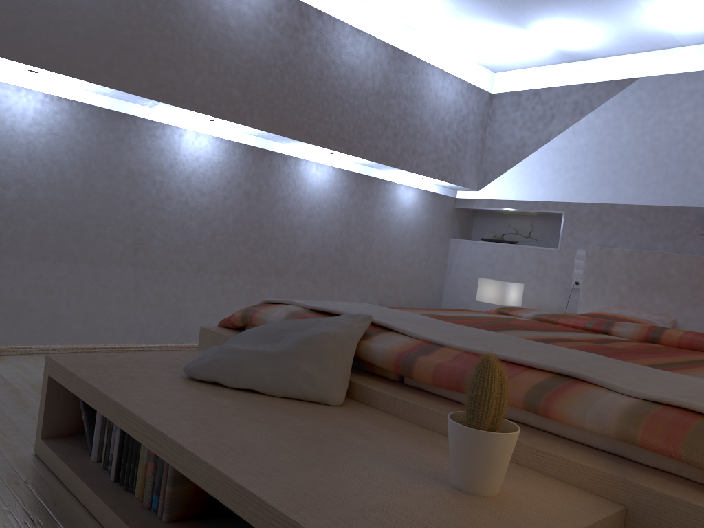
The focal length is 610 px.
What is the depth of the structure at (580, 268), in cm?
447.8
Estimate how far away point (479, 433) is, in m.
1.15
